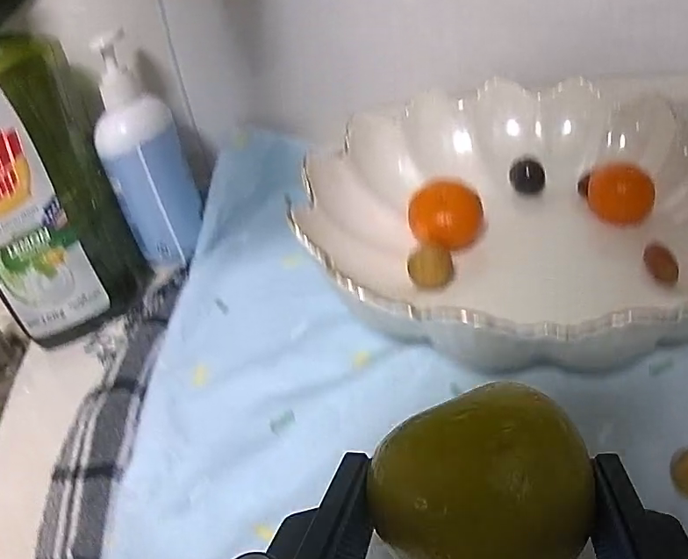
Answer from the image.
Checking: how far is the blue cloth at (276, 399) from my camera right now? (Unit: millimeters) Approximately 273 millimeters.
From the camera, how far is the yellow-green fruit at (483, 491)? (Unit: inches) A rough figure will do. Approximately 3 inches.
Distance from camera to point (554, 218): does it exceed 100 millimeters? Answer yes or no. Yes.
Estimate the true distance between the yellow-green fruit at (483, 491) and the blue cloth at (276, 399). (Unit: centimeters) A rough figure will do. Approximately 20 centimeters.
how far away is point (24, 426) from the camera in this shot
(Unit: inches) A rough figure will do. Approximately 13 inches.
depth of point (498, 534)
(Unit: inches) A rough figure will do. Approximately 3 inches.
